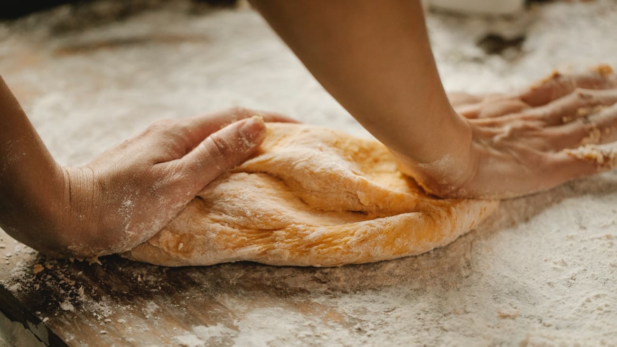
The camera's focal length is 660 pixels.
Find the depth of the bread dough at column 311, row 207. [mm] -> 462mm
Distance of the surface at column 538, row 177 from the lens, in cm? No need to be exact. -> 49cm
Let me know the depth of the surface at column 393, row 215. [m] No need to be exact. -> 0.45m
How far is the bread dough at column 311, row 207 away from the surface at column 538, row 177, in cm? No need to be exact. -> 17cm
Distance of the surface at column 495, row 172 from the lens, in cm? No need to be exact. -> 47cm
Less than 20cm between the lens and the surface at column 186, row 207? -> nope
